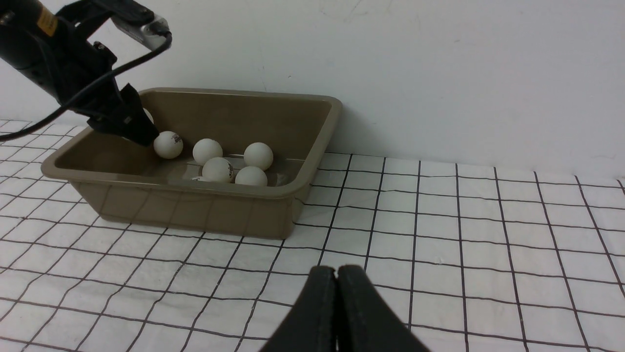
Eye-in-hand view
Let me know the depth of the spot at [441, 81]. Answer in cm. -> 54.8 centimeters.
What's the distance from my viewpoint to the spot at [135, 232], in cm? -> 52.4 centimeters.
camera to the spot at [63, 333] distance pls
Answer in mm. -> 409 millimeters.
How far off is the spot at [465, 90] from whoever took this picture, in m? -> 0.546 meters.
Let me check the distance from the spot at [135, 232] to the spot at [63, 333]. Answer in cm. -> 14.2 centimeters.
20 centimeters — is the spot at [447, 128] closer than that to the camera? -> Nope.
